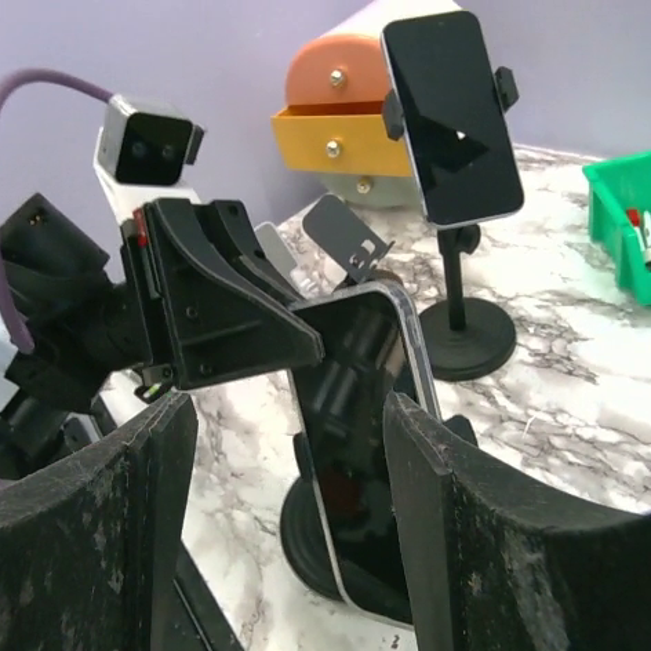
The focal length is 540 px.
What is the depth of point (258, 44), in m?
0.80
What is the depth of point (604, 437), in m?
0.45
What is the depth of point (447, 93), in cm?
36.0
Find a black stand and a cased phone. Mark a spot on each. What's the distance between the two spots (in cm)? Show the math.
Black stand: at (466, 331), depth ≈ 55.7 cm
Cased phone: at (366, 323), depth ≈ 22.2 cm
Difference across the image ≈ 14.0 cm
Depth difference = 55.7 − 22.2 = 33.5 cm
Straight-line distance = √(difference across the image² + depth difference²) = √(14.0² + 33.5²) = 36.3 cm
